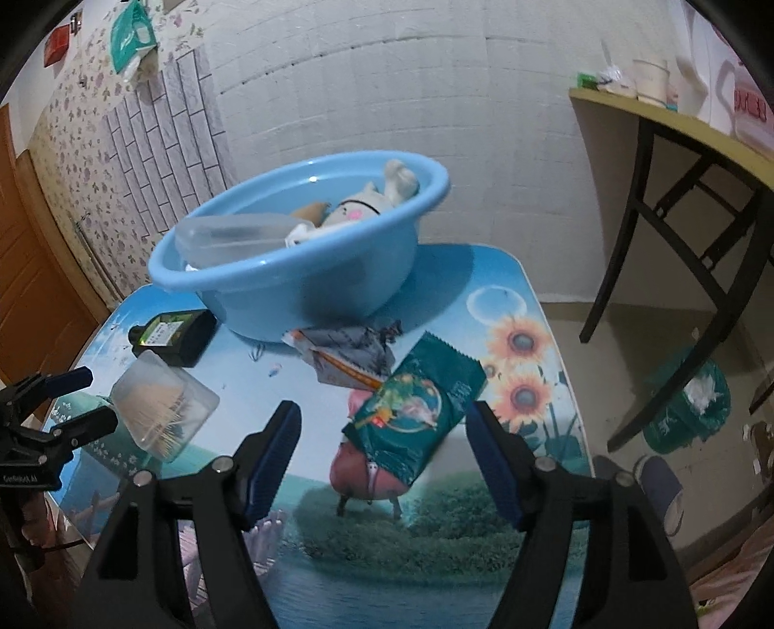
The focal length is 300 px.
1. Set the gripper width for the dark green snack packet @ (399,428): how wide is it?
4.7 cm
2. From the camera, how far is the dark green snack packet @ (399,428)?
15.2 cm
